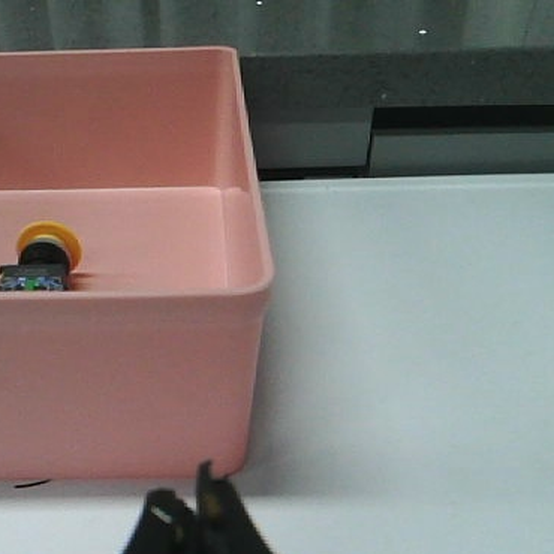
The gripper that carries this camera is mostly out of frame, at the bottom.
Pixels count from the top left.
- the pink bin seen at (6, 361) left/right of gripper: left
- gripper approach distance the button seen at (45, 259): 31.2 cm
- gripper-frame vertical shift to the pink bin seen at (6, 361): down 3.3 cm
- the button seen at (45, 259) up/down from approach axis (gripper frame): down 3.3 cm
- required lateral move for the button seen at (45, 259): left
